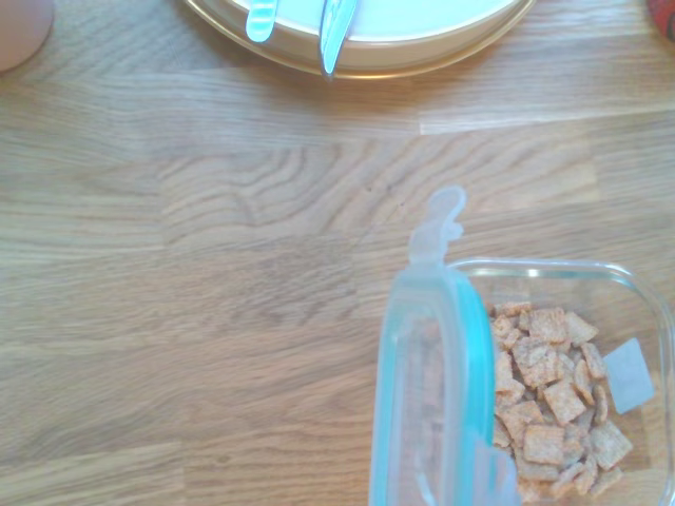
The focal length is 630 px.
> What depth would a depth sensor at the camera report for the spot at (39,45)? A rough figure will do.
355 millimetres.
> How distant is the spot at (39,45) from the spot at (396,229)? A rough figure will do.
224 millimetres.
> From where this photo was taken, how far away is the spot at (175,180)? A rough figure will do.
350 millimetres.
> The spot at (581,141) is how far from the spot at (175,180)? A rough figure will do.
237 millimetres.
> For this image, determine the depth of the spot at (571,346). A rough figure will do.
350 millimetres.
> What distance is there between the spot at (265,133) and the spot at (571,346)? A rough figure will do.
208 millimetres.
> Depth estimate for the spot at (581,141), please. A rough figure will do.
378 millimetres.
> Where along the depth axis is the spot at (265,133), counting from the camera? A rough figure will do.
360 millimetres.
